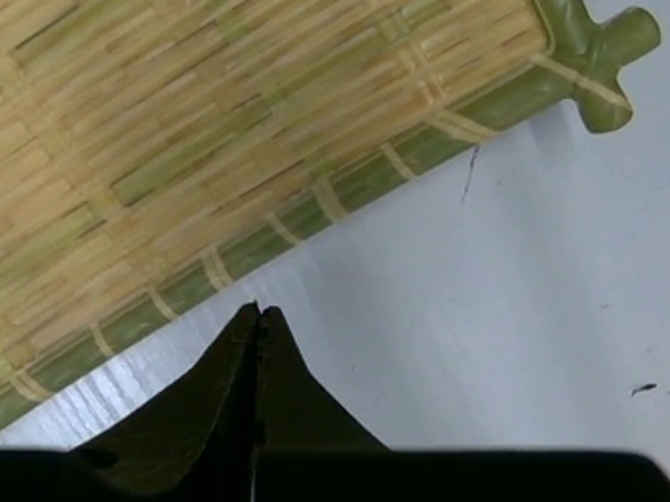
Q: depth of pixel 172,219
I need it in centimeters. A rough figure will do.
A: 17
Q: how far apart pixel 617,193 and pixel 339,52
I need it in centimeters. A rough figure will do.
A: 8
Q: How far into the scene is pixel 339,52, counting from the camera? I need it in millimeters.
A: 157
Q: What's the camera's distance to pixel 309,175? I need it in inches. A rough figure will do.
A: 7
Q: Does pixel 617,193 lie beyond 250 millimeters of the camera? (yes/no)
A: no
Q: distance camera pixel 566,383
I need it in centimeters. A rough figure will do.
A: 21
